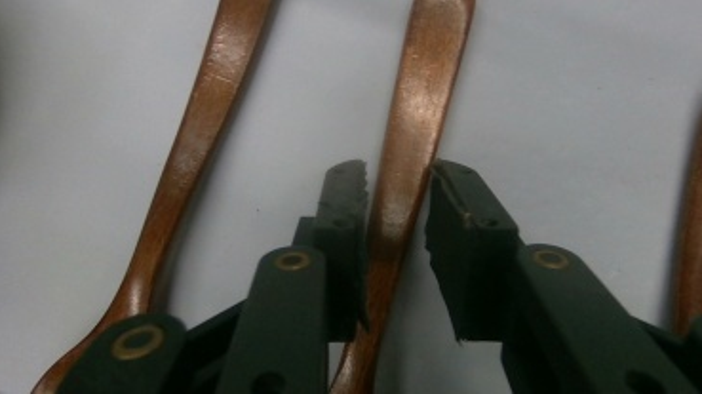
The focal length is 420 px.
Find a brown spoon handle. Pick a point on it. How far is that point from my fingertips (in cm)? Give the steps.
Where the fingertips would meet: at (394, 190), depth ≈ 11.2 cm
Brown spoon handle: at (444, 2), depth ≈ 10.7 cm
Forward = object depth − fingertip depth = 10.7 − 11.2 = -0.5 cm
Right of the fingertips ≈ 1.3 cm
Down from the fingertips ≈ -4.9 cm
Total distance = √(forward² + right² + down²) = √((-0.5)² + 1.3² + (-4.9)²) = 5.1 cm
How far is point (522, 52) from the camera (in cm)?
11.0
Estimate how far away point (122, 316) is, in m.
0.117
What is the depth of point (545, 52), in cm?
11.0
